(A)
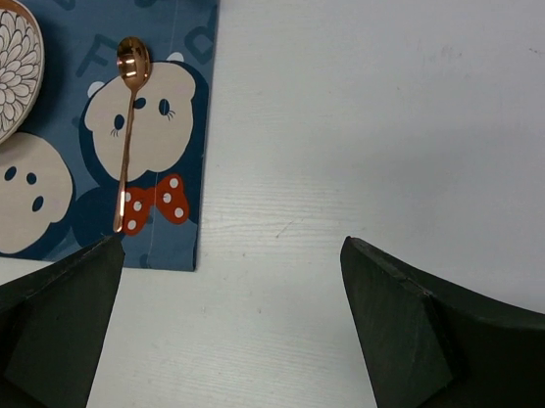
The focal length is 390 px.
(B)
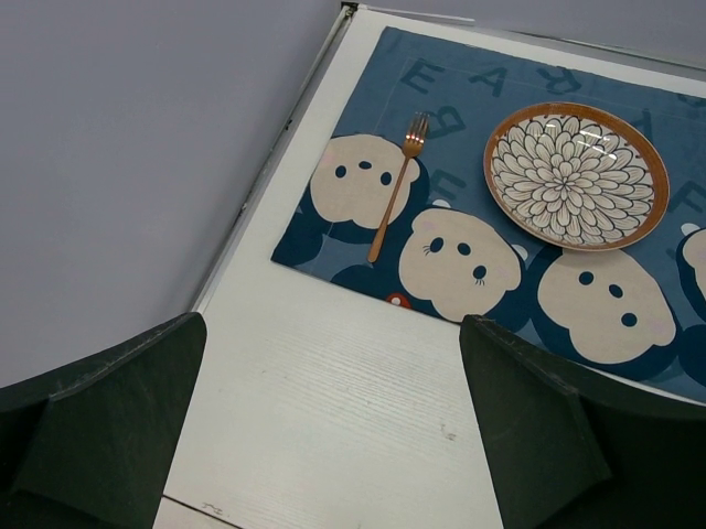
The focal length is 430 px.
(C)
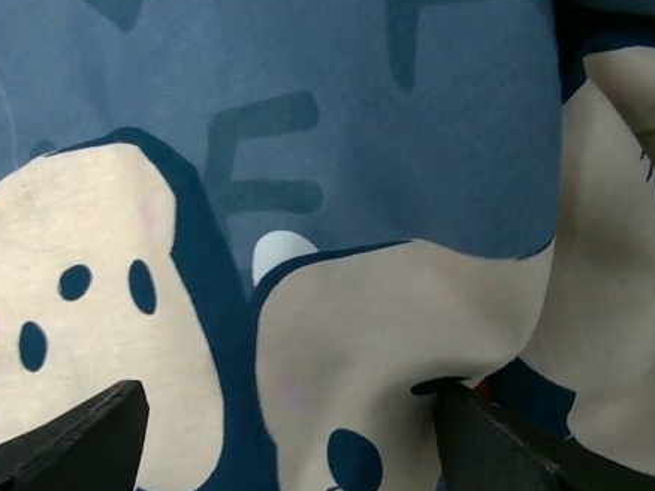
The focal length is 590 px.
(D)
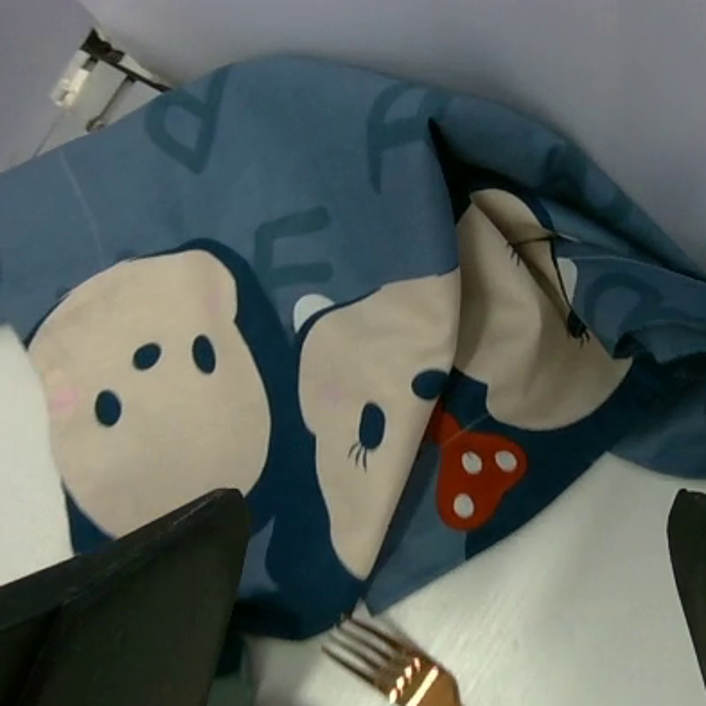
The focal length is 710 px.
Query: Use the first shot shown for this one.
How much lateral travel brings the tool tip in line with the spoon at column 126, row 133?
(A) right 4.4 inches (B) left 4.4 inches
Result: (B) left 4.4 inches
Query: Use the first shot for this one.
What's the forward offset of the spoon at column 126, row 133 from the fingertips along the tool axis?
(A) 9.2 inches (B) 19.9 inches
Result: (A) 9.2 inches
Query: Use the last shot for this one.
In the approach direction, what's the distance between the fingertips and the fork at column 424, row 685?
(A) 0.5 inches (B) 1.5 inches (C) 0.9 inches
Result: (C) 0.9 inches
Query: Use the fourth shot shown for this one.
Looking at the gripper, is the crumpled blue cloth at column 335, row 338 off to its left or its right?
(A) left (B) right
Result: (A) left
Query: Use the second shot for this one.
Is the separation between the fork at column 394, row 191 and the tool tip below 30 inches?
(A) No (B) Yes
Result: (B) Yes
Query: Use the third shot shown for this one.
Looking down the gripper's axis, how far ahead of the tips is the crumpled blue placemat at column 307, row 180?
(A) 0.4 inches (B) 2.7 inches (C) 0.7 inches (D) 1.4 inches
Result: (D) 1.4 inches
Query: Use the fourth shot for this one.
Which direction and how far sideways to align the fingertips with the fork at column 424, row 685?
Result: Left 0.5 inches.
